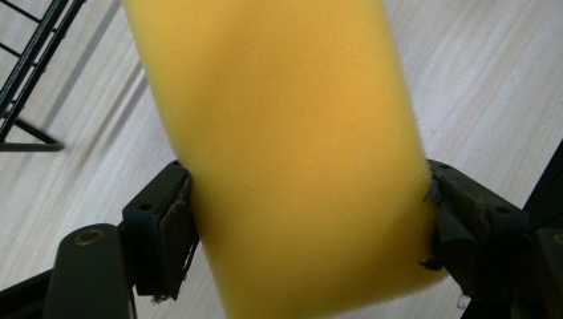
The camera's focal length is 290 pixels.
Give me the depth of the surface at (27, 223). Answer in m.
0.16 m.
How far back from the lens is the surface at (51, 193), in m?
Depth: 0.16 m.
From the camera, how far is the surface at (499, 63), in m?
Depth: 0.15 m.
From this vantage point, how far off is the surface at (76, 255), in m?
Estimated at 0.06 m.
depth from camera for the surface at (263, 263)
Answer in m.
I'd estimate 0.08 m.
